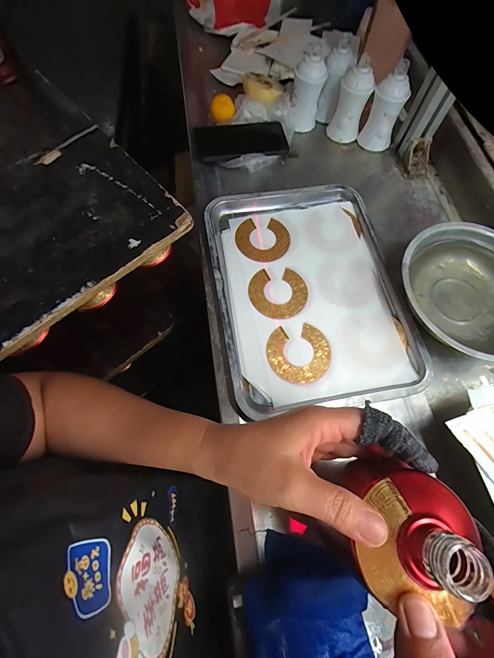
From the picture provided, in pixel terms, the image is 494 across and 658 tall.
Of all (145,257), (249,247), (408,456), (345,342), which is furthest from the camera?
(249,247)

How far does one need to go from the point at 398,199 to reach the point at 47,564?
62.0 centimetres

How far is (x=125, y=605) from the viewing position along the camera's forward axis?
0.619ft

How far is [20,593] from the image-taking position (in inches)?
5.40

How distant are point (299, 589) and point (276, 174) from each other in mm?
580

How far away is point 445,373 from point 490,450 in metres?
0.117

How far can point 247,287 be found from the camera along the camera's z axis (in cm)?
41.5

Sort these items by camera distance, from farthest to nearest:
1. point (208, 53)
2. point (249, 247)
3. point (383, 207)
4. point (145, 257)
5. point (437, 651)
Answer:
point (208, 53) > point (383, 207) > point (249, 247) > point (145, 257) > point (437, 651)

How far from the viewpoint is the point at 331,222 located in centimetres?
46.6

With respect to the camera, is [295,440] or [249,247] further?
[249,247]

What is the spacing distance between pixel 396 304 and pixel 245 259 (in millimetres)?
227

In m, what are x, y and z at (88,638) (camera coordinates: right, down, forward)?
(-0.083, 0.162, 0.151)

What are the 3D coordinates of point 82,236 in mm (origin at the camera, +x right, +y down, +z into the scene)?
(-202, -114, 354)

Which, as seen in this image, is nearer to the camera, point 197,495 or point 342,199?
point 197,495

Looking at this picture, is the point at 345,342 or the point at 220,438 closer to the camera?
the point at 220,438

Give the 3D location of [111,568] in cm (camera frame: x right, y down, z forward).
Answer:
(-8.9, 15.8, 19.0)

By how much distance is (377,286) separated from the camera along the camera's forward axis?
0.421 meters

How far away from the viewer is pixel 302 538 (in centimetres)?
30.7

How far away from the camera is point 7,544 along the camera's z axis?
149 mm

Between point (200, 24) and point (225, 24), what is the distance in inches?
2.86

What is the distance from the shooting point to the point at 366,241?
45.0 cm

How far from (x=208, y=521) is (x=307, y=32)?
944mm

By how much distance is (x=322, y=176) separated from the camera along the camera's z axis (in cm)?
52.5
